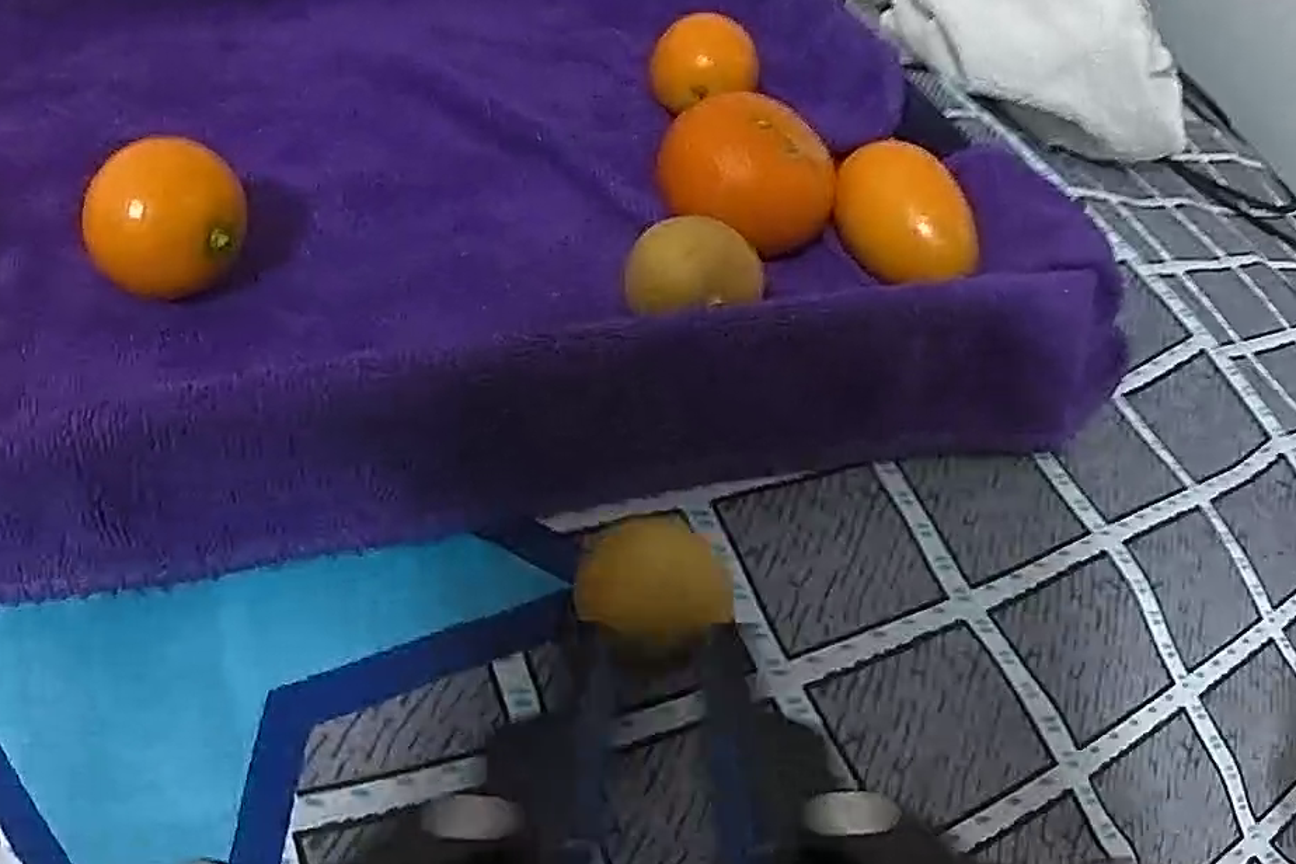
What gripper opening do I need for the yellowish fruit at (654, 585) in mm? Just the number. 22
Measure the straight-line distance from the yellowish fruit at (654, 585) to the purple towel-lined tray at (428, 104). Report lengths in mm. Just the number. 156
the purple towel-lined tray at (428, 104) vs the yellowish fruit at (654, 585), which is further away purple towel-lined tray
